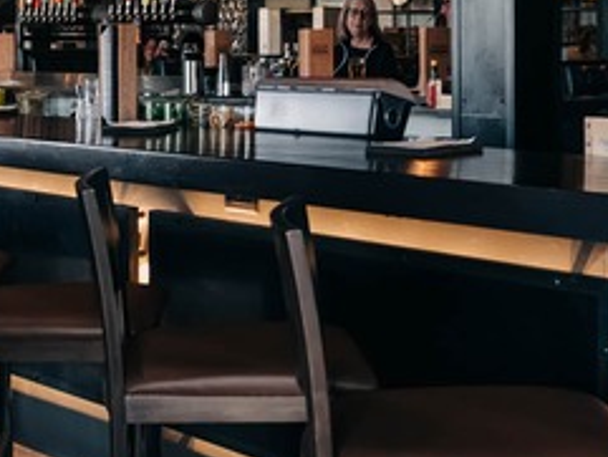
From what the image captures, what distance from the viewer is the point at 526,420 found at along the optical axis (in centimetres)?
216

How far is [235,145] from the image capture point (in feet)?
11.4

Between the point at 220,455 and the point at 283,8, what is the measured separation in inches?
304

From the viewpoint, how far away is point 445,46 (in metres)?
8.53

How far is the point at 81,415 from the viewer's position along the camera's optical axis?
405 cm

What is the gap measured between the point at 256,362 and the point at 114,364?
0.23m

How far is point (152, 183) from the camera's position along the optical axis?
3.32 m

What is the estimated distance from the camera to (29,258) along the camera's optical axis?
4198mm

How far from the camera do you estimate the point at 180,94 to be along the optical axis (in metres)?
7.46

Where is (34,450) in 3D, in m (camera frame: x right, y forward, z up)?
(-0.76, 4.27, -0.62)

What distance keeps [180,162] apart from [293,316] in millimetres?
1269

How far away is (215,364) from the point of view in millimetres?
2458

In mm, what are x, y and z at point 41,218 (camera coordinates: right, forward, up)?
(-713, 4124, 27)

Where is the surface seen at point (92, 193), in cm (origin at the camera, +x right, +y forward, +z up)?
(-34, 241, 6)

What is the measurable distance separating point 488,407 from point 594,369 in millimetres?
502

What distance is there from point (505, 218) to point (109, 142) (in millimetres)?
1261

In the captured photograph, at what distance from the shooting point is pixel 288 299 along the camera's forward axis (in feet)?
6.66
